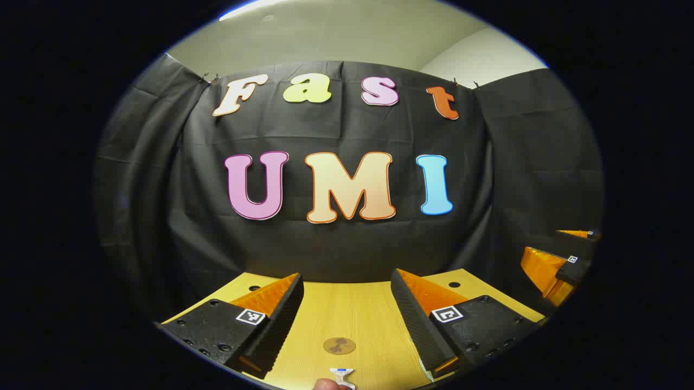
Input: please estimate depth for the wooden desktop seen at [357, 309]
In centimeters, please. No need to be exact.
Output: 47 centimeters
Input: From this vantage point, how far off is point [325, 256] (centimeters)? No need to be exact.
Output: 66 centimeters
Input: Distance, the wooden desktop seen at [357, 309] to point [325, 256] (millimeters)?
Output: 274 millimeters
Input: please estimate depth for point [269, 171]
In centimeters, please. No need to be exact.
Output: 60 centimeters
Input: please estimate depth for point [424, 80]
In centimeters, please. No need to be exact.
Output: 70 centimeters
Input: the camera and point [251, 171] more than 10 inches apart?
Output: Yep
